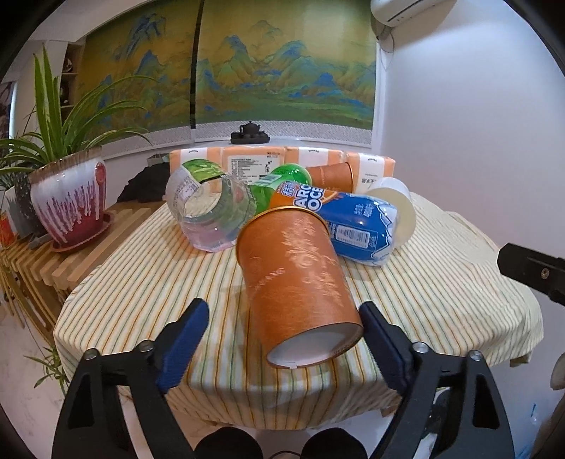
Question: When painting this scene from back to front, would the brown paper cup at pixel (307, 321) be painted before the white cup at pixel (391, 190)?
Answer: no

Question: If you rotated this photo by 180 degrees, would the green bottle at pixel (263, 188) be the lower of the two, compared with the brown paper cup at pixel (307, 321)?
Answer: yes

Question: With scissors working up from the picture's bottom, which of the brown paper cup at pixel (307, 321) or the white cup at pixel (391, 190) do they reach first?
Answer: the brown paper cup

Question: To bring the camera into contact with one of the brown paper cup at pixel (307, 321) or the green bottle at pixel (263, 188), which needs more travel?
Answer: the green bottle

